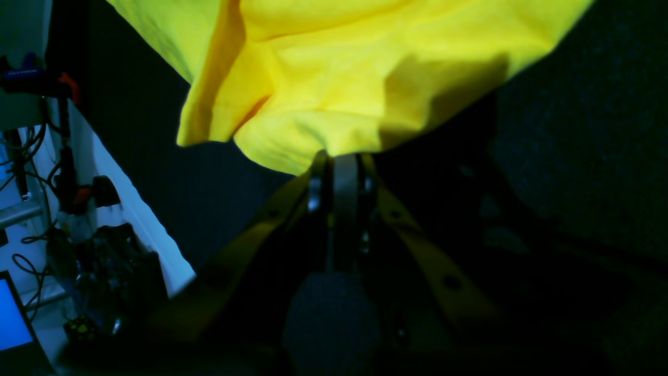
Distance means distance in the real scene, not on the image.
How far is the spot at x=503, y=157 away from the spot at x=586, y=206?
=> about 3.9 cm
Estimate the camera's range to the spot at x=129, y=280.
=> about 42.9 cm
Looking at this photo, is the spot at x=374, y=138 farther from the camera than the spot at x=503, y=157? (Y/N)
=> N
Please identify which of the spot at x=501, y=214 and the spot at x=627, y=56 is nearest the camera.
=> the spot at x=627, y=56
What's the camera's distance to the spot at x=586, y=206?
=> about 12.1 cm
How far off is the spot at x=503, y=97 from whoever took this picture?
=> about 12.9 cm
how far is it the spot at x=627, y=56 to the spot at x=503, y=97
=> about 4.2 cm
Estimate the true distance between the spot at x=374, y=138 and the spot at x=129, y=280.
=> about 48.6 cm
